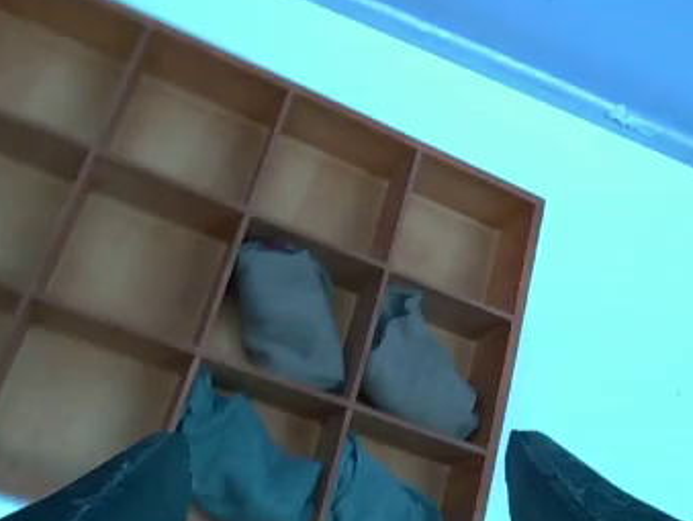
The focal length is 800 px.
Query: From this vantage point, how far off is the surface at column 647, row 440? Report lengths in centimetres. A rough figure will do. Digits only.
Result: 53
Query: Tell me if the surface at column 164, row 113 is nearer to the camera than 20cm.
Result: no
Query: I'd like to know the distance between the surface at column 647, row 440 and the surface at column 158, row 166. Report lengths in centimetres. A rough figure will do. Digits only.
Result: 37
